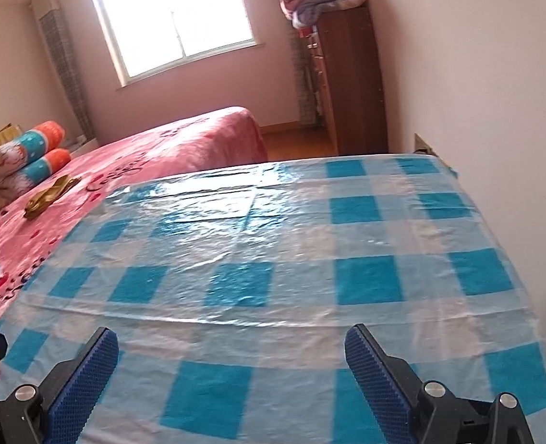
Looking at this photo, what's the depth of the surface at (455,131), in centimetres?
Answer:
Looks like 72.9 centimetres.
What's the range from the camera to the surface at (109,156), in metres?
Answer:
1.429 metres or so.
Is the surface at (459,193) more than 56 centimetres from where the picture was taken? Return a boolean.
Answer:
False
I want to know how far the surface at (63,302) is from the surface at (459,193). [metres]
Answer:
Just about 0.501 metres.
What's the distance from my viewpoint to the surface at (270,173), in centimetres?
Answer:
About 45.0 centimetres.
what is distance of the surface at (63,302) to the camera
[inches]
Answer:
Maybe 10.6 inches.
